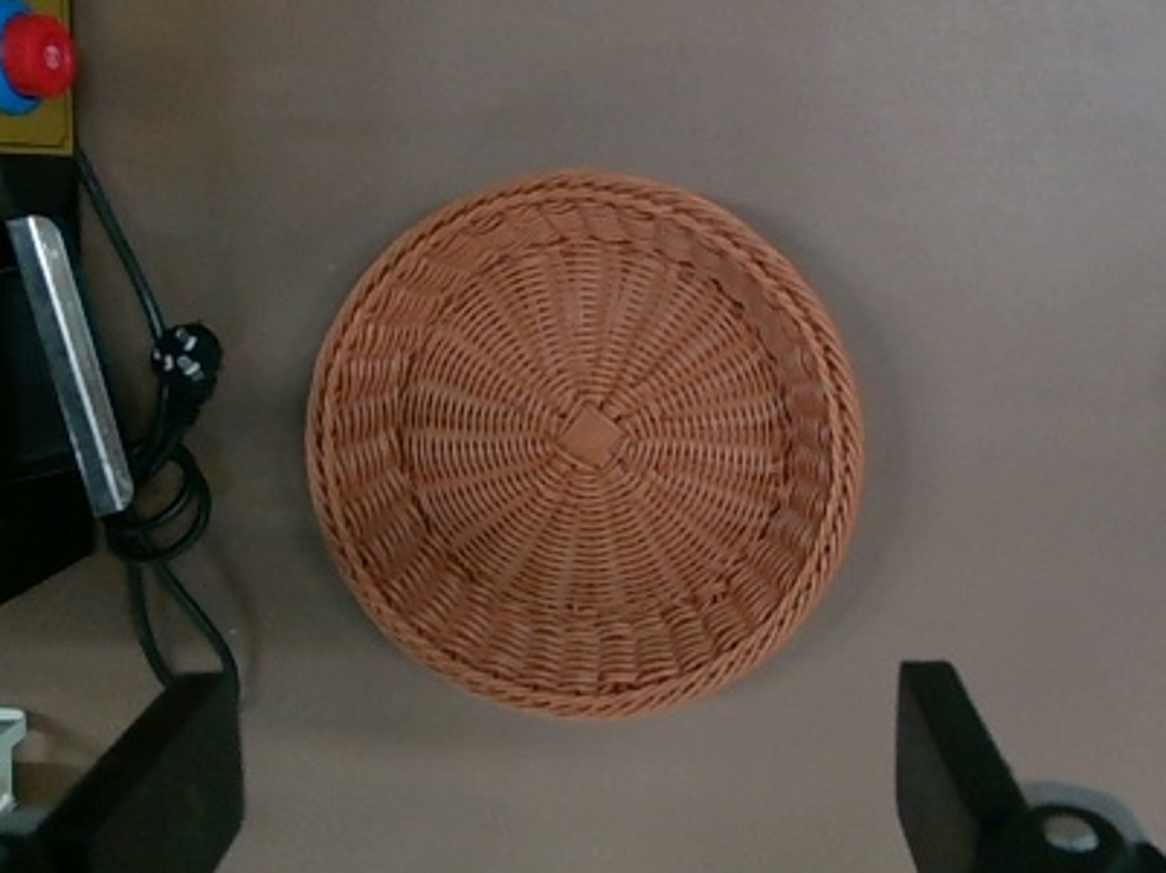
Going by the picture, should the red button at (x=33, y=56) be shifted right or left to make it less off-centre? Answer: right
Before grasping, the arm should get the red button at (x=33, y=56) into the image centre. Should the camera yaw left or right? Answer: left
